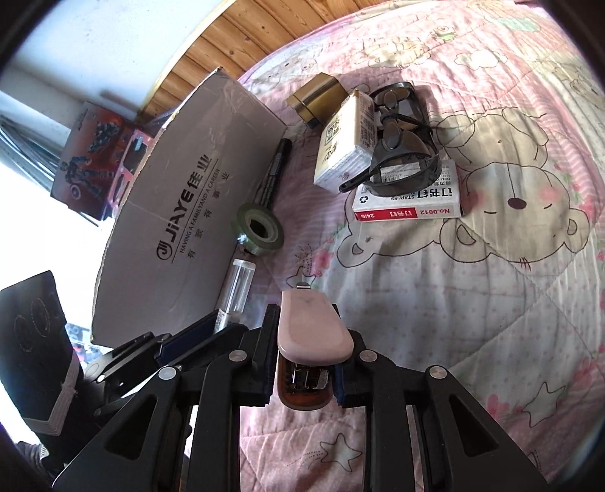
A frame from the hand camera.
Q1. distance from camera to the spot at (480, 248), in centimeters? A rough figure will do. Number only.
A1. 10

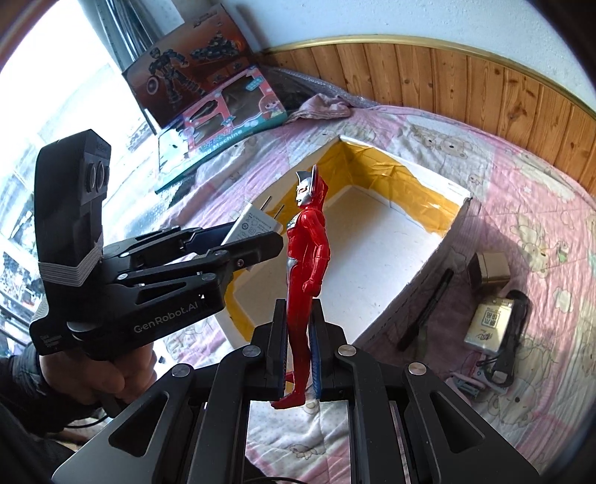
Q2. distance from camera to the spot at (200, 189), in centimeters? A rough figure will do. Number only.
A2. 56

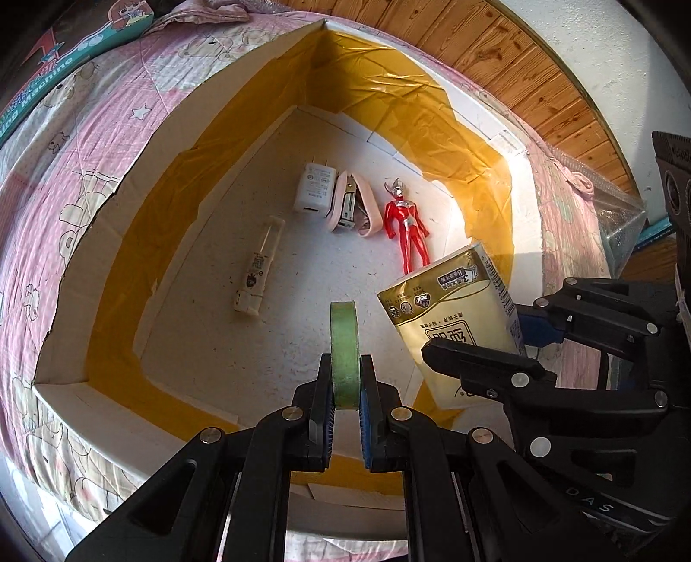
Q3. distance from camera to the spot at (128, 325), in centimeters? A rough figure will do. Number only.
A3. 12

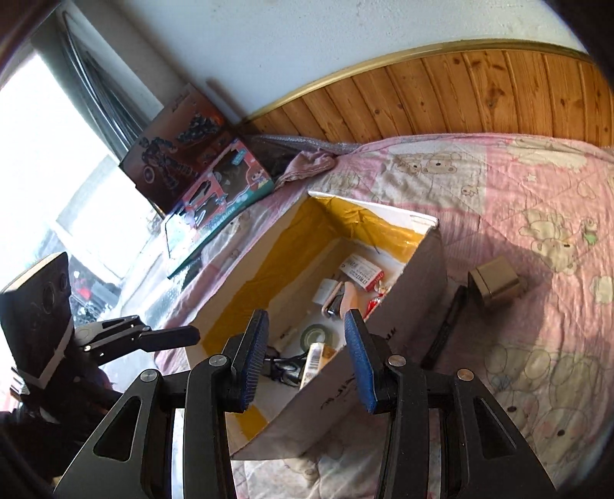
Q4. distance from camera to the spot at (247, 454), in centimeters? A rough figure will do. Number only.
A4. 16

